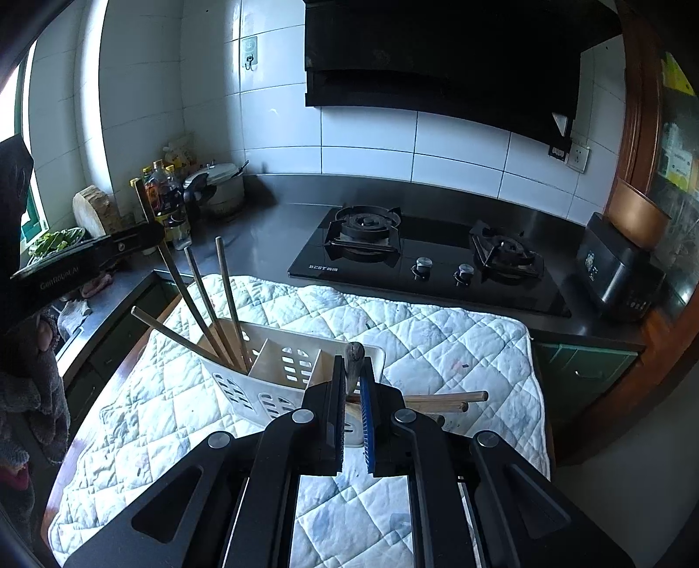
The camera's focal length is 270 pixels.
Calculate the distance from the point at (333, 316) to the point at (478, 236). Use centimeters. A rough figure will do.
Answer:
roughly 54 cm
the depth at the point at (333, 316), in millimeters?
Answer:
Estimated at 492 mm.
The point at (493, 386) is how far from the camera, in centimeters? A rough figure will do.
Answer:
Approximately 37 cm.
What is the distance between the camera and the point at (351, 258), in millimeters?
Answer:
689 mm.
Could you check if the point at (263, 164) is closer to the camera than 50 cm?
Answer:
No.
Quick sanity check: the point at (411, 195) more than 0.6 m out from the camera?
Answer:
Yes.
